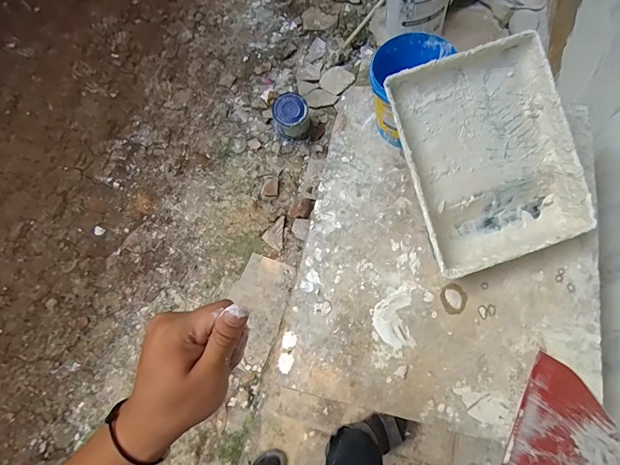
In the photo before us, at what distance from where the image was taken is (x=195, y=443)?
1233 mm

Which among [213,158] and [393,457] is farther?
[213,158]

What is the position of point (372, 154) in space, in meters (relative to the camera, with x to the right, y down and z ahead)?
(0.142, -0.173, 0.766)

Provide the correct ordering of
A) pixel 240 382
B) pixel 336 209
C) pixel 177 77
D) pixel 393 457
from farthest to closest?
pixel 177 77, pixel 240 382, pixel 393 457, pixel 336 209

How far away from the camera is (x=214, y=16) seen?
6.467 feet

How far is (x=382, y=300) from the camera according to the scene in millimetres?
646

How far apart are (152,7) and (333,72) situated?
1141mm

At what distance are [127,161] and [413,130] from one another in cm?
150.3

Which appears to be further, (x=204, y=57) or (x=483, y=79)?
(x=204, y=57)

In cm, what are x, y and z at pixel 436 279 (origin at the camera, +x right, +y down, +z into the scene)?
(24.0, 8.8, 64.5)

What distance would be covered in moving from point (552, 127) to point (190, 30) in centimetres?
195.5

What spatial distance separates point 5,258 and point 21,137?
677 millimetres

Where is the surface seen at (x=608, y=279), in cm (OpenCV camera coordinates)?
(62.0, 9.7, 68.1)

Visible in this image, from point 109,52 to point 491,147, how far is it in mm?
2076

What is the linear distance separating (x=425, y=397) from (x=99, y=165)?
1.718 m

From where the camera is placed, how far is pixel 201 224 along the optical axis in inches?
59.79

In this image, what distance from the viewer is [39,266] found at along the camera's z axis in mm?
1609

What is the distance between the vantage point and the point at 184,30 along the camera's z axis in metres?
1.962

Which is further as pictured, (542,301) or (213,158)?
(213,158)

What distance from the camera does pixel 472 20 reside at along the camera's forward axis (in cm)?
157.8

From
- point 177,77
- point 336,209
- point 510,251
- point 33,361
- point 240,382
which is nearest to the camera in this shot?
point 510,251

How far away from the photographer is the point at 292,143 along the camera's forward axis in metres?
1.586

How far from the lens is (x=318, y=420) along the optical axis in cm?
106.9
